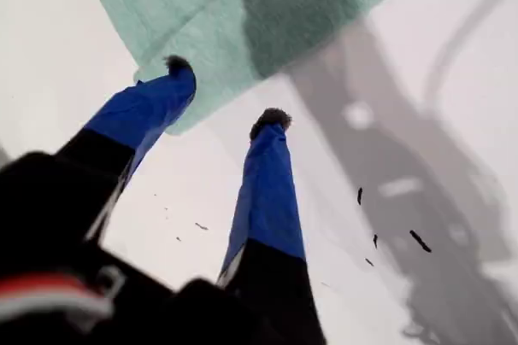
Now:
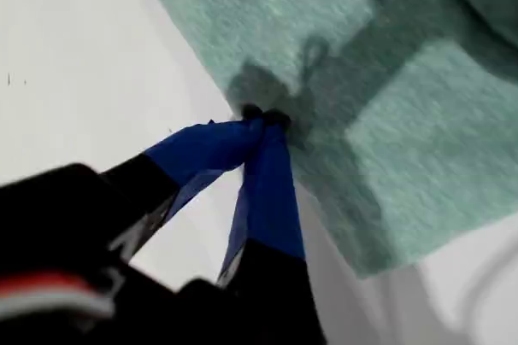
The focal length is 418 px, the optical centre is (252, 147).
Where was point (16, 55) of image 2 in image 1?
out of view
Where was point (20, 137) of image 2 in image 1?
[28, 4]
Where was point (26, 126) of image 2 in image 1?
out of view
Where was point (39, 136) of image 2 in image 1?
out of view
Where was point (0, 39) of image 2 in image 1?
out of view
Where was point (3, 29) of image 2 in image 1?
out of view
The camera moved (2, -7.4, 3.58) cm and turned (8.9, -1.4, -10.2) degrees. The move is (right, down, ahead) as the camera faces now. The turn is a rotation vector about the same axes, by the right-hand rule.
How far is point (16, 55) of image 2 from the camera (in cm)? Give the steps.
Match in image 1: out of view, so can't triangulate
Depth by eye ≈ 27.1 cm
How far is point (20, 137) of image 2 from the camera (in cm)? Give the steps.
Match in image 1: (28, 4)
Lens distortion: small
Without the rotation = (28, 4) rotated by (-8.9, 1.4, 10.2) degrees = (72, 41)
Parallax in y = 41 - 137 = -96 px
Pixels from centre = 41 - 147 = -106 px
Depth = (focal length * move down - pixels from centre * move ahead) / parallax = (418 * (-7.4) - (-106) * 3.58) / (-96) = (-3093.2 - (-379.48)) / (-96) = -2713.72 / (-96) = 28.3 cm
